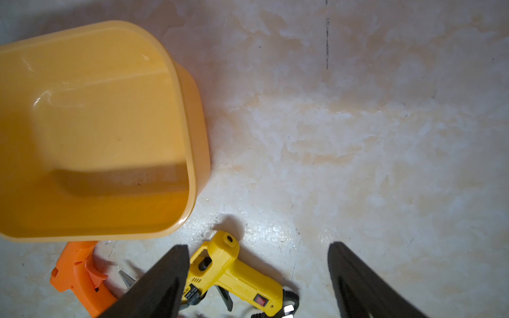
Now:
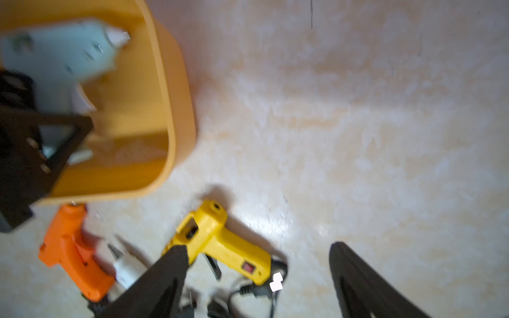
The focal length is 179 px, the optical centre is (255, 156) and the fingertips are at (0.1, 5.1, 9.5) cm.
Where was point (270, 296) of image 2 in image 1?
out of view
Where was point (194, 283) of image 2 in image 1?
[204, 310]
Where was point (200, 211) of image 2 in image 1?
[213, 244]
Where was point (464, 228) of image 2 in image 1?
[477, 265]
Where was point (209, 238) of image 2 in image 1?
[222, 271]
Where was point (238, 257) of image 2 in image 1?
[251, 290]
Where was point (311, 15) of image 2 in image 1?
[326, 57]
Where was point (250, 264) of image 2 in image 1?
[263, 297]
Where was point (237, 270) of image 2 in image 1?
[249, 302]
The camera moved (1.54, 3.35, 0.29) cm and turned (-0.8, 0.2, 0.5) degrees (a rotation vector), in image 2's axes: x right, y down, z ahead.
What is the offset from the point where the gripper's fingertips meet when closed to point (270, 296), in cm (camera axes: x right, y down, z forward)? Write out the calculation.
Match in image 1: out of view, so can't triangulate
Depth by eye ≈ 22.2 cm
Right of the camera ≈ 1.8 cm
Down from the camera ≈ 16.3 cm
Offset = (right, down, depth) − fingertips = (1.8, 16.3, 22.2) − (0.1, 5.1, 9.5) = (1.7, 11.2, 12.7) cm
Between the fingers? no
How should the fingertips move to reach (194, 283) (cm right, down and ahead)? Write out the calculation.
Match in image 1: (204, 310)
Lens distortion: small
Corrected for the turn = (204, 310) rotated by (0.8, -0.2, -0.5) degrees = (205, 306)
Disparity in y = 306 − 283 = 23 px
Pixels from centre = 306 − 156 = 150 px
Depth = (focal length × move down − pixels from centre × move ahead) ÷ disparity = (179 × 3.35 − 150 × 0.29) ÷ 23 = (599.65 − 43.5) ÷ 23 = 556.15 ÷ 23 = 24.2 cm
Right of the camera ≈ -8.3 cm
Down from the camera ≈ 16.1 cm
Offset = (right, down, depth) − fingertips = (-8.3, 16.1, 24.2) − (0.1, 5.1, 9.5) = (-8.4, 11.0, 14.7) cm
Between the fingers? no
